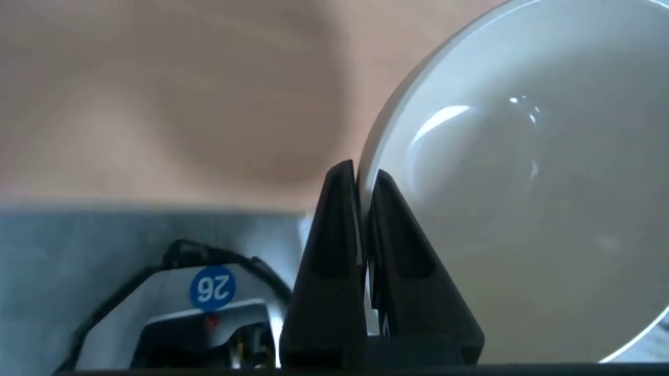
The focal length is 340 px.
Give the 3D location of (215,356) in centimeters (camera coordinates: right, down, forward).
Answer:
(-24.3, 33.8, 69.4)

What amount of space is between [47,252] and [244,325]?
0.418 meters

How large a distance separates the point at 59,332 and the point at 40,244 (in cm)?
18.2

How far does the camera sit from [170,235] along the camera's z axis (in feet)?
2.686

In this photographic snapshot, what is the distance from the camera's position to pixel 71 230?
69.6 centimetres

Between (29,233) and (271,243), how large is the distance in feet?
1.763

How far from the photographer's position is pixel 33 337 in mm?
662

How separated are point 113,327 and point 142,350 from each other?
0.072m

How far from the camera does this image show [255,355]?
752mm

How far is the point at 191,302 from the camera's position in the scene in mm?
639

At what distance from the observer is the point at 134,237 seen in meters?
0.770

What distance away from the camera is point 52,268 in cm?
67.3

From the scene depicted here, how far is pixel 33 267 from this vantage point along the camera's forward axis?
0.656m

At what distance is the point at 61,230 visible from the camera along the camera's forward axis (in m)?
0.685

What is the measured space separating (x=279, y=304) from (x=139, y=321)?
0.936 feet

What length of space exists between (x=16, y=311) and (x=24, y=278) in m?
0.064

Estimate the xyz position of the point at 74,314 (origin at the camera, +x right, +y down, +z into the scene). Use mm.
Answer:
(-532, 251, 688)

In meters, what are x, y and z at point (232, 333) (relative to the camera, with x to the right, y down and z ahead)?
(-0.212, 0.295, 0.705)
